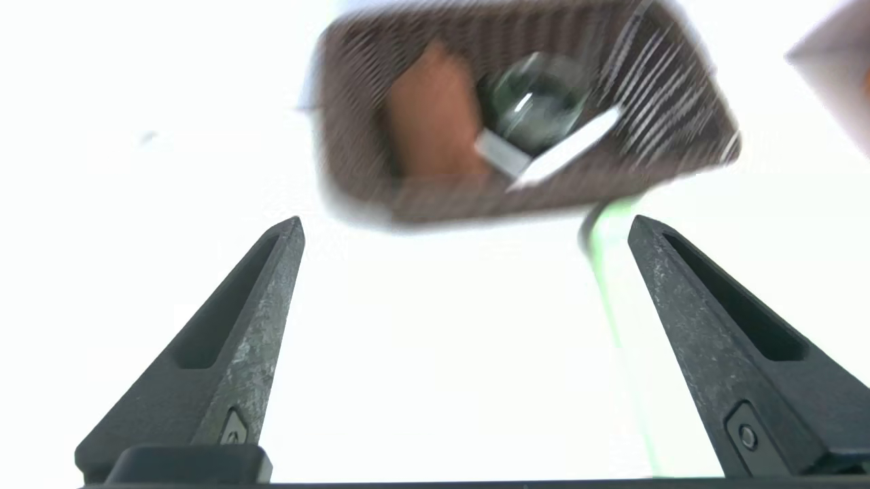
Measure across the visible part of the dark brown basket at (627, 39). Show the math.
Real size ≈ 29.6 cm
Edges: (322, 121), (716, 87)
Apparent size = √((716 − 322)² + (121 − 87)²) = 395 px
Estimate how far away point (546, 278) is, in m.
0.363
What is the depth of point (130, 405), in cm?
6.6
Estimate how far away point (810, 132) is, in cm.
42.4
